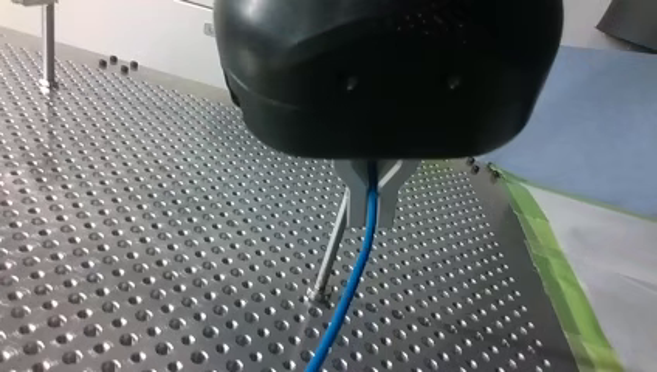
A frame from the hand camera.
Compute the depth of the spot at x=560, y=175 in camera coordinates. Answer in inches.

33.1in from the camera.

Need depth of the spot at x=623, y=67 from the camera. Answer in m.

About 1.018m.

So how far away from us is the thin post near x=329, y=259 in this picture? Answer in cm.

32.1cm, roughly.

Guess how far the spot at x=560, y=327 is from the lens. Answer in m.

Close to 0.384m.

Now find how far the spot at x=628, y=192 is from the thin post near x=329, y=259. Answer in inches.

Around 28.2in.

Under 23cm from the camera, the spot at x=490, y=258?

No

